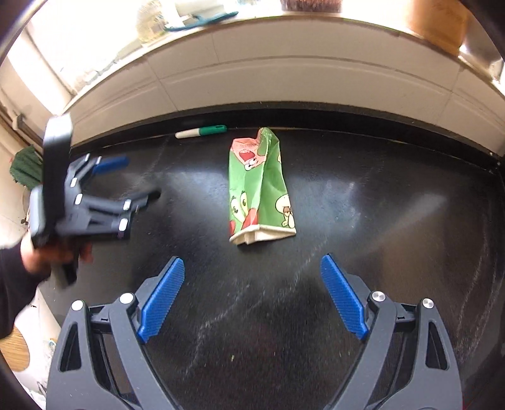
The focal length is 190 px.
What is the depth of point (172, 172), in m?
0.294
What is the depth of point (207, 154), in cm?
29.2
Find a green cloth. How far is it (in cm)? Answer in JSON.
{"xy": [249, 202], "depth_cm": 18.7}
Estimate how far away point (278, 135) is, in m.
0.278
